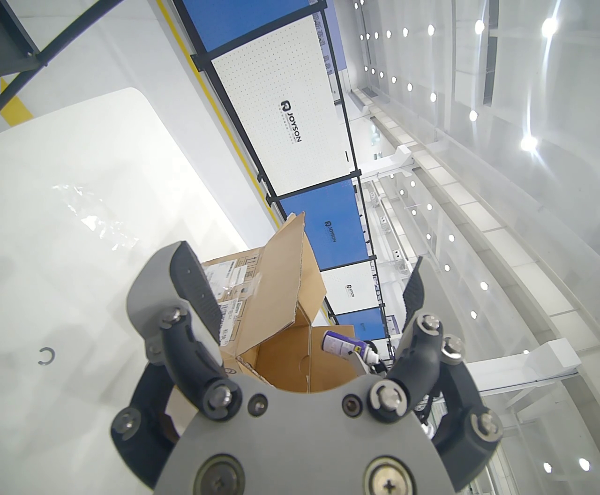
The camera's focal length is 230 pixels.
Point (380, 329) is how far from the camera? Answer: 4.35 m
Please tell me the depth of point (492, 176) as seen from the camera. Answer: 4.88 m
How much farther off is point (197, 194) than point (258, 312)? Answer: 0.23 m
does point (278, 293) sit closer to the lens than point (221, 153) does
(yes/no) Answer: yes
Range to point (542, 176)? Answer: 3.83 m
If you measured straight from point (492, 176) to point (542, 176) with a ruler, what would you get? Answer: 1.10 m
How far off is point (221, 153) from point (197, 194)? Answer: 1.67 m
